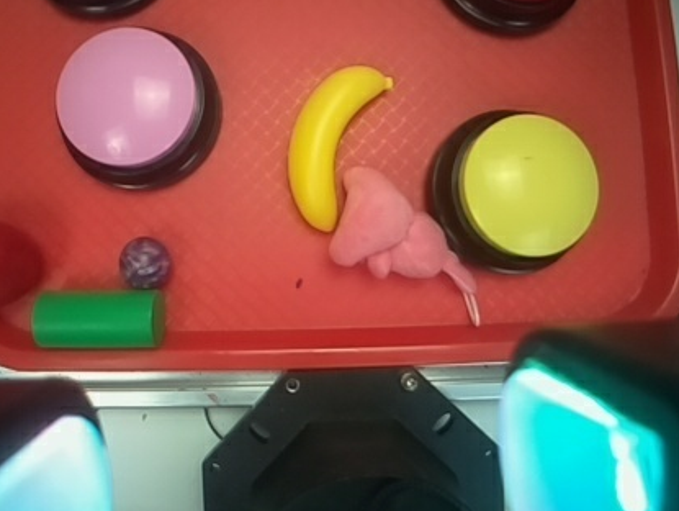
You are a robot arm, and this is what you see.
Depth estimate for the yellow button @ (x=529, y=185), please. Reply in plain English. It's roughly 261 millimetres from the lens.
What is the Euclidean distance between the yellow button @ (x=529, y=185) and the pink plush toy @ (x=385, y=233)? Reply in plain English. Straight line: 73 millimetres.
need distance point (x=550, y=18) to point (x=336, y=320)
Reply in plain English. Best guess: 205 millimetres.
How far off is the pink plush toy @ (x=385, y=233) from whoever took this picture? Reply in plain English. Estimated at 259 millimetres.
Determine whether point (x=550, y=18) is positioned at a distance of less than 100 millimetres from the camera. True or false? False.
How far off is point (x=581, y=182) from whoever took this picture? Reply in plain English. I'd estimate 267 millimetres.
What's the camera depth reading for point (x=134, y=79)? Reply in plain English. Maybe 250 millimetres.
How far off is point (x=247, y=189) from whoever took this picture? Reply in plain English. 288 millimetres, roughly.
